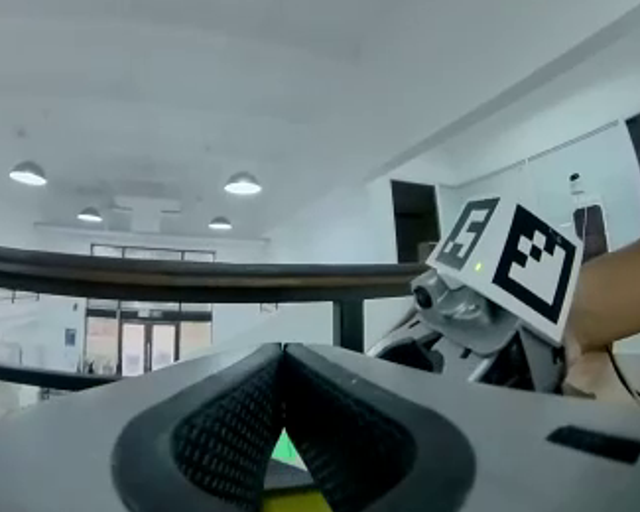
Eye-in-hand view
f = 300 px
<question>Point <349, 231> closer than point <170, 14>? Yes or no?</question>
<answer>No</answer>
<question>Point <408, 408> closer than point <341, 172>? Yes or no?</question>
<answer>Yes</answer>
<question>Point <272, 235> closer than point <327, 62>? Yes or no?</question>
<answer>No</answer>
